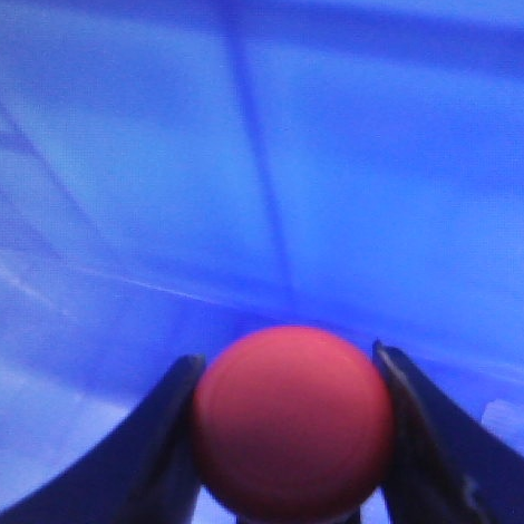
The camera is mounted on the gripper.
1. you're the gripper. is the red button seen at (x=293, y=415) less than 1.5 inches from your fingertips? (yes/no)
Yes
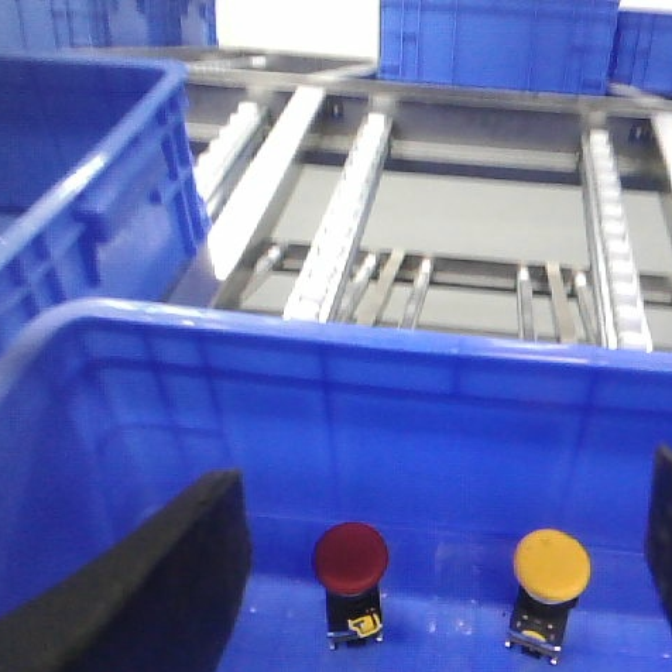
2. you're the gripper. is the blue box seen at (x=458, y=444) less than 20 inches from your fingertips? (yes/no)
Yes
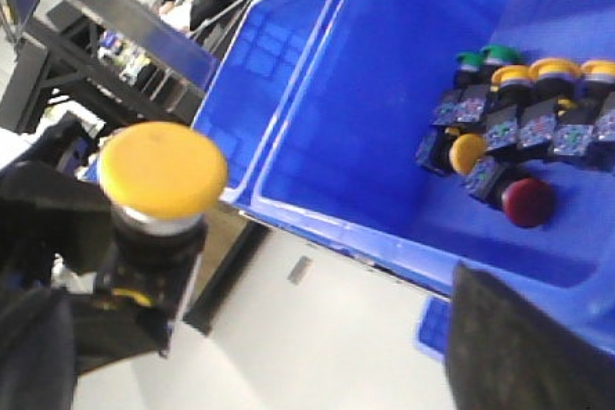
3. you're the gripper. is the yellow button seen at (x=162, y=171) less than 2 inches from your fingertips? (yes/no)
No
